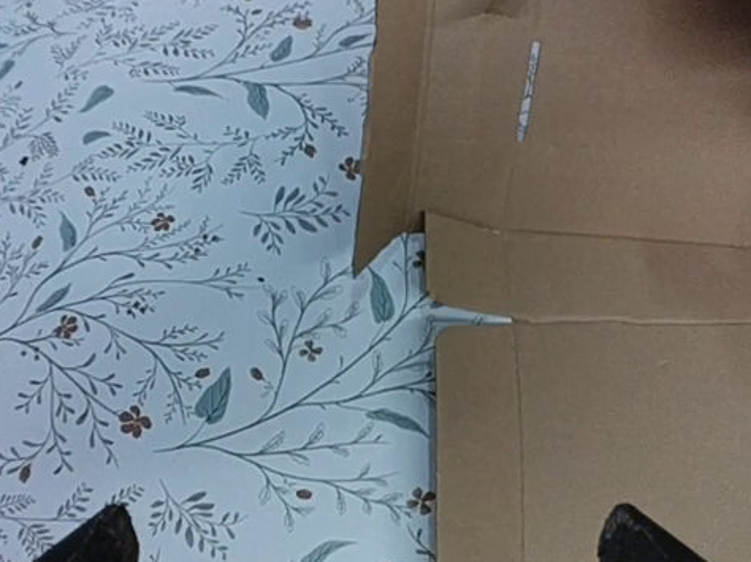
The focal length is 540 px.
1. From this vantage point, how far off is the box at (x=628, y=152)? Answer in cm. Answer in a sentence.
From the viewpoint of this photo, the box is 29.4 centimeters away.
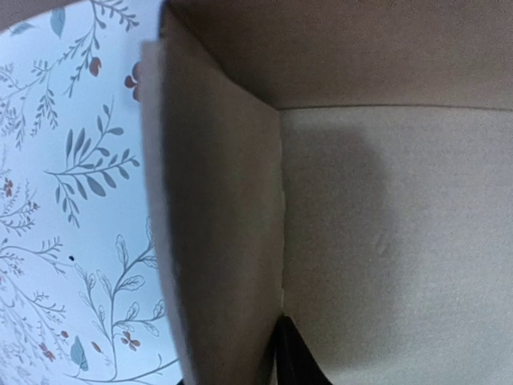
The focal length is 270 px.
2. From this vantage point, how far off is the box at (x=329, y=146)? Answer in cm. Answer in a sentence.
From the viewpoint of this photo, the box is 8.8 centimeters away.
